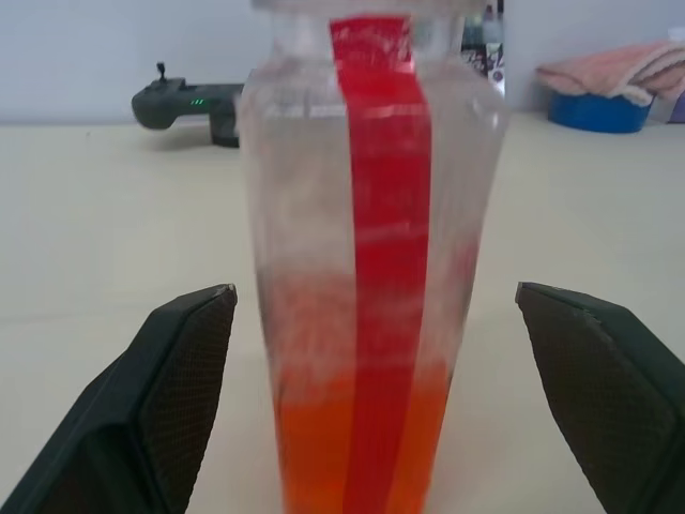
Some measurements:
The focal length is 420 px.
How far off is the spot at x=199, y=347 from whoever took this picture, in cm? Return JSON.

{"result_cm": 7.8}

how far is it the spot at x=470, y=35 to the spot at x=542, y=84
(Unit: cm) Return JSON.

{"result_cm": 17.0}

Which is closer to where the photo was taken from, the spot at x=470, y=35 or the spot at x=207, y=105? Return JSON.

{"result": "spot at x=207, y=105"}

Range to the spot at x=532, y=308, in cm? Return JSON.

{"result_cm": 9.6}

